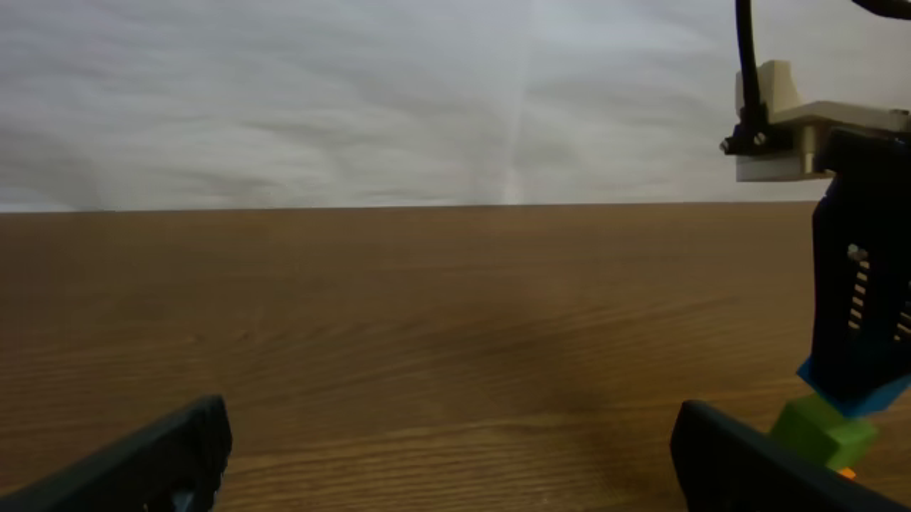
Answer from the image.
left/right + up/down from the tool axis to the green cube
Reply in plain English. Answer: Centering the claw on the green cube means moving it 176 millimetres right and 100 millimetres down.
How much farther forward along the gripper's axis is the green cube than the fingertips? Reply in plain English. Answer: The forward distance from the fingertips along the gripper's axis to the green cube is 97 millimetres.
